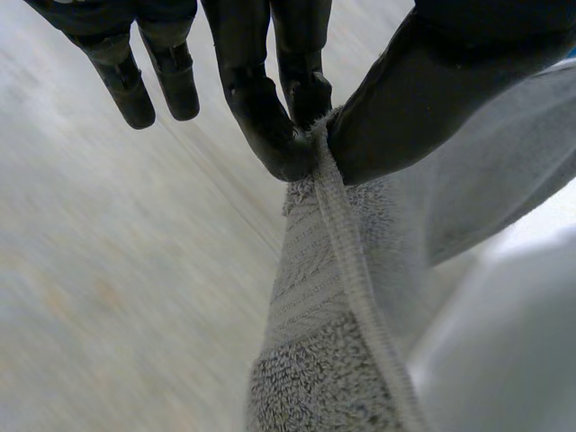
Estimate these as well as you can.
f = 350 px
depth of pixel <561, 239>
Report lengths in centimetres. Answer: Somewhere near 58.1 cm.
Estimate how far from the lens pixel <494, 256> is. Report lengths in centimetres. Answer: 70.9 cm from the camera.
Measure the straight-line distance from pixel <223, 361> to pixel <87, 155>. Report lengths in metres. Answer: Looks like 0.392 m.
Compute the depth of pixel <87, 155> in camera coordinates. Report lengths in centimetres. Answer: It's about 56.9 cm away.
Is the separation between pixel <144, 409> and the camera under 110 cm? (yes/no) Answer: yes
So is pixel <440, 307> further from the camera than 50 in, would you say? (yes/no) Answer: no
